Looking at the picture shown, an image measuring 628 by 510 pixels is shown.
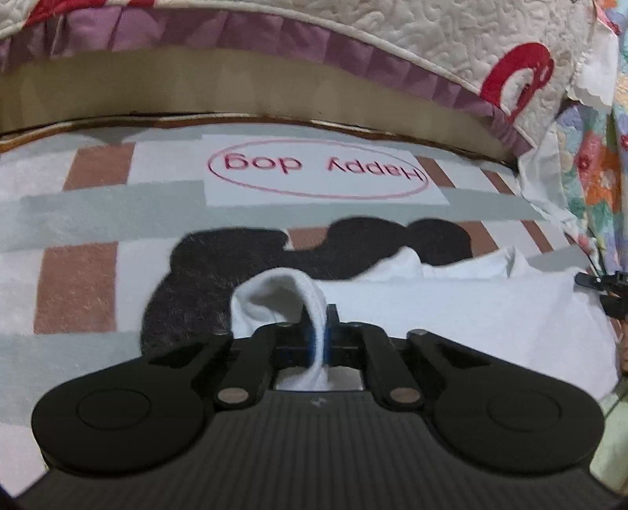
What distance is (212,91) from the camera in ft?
0.968

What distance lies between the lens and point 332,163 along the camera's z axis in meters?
0.323

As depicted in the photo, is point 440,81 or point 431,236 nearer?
point 431,236

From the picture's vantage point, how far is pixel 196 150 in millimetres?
267

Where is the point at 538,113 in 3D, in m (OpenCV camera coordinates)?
(0.478, -0.275, 0.452)

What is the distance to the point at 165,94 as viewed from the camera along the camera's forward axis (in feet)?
0.902

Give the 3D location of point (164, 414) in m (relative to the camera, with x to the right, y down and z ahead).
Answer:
(-0.033, 0.037, 0.048)

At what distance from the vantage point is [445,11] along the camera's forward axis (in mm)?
263

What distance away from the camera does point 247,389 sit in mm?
62

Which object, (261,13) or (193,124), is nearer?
(261,13)

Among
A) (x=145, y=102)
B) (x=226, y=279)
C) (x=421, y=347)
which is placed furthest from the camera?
(x=145, y=102)

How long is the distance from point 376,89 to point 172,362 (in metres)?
0.390

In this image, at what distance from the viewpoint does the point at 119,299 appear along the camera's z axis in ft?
0.512

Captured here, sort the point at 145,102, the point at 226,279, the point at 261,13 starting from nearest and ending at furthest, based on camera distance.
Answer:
the point at 226,279 < the point at 261,13 < the point at 145,102

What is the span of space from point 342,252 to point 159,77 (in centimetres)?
27.8

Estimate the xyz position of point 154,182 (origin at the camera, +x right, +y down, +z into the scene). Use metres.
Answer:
(-0.143, -0.051, 0.225)

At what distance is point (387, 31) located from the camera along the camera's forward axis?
0.279 m

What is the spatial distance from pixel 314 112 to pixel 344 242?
0.682ft

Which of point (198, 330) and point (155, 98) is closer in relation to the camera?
point (198, 330)

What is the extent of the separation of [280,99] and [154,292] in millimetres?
273

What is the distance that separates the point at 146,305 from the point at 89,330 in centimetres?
4.5

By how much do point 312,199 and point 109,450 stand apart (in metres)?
0.255

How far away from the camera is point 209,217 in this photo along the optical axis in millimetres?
222
